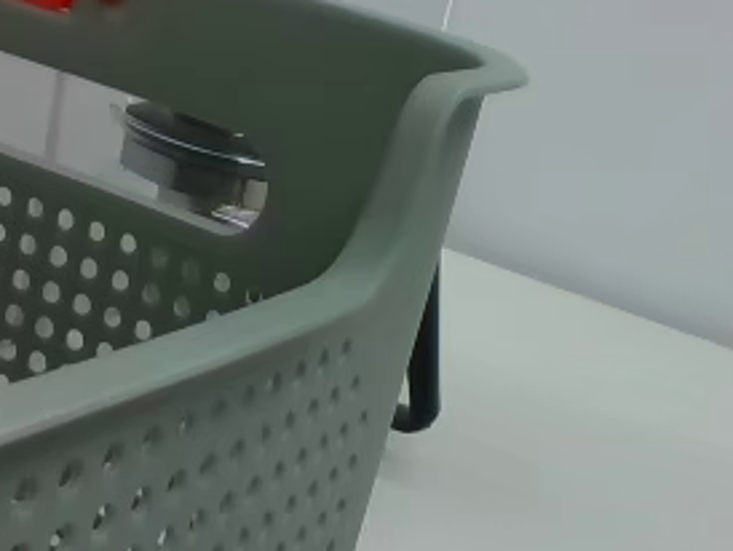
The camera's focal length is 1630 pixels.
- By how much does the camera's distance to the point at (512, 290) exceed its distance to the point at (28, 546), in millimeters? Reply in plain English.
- My estimate is 676 millimetres.
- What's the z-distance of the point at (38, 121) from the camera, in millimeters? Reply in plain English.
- Depth: 623 millimetres.
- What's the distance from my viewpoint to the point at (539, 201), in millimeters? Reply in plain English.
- Somewhere near 942 millimetres.
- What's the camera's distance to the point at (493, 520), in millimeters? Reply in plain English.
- It's 594 millimetres away.
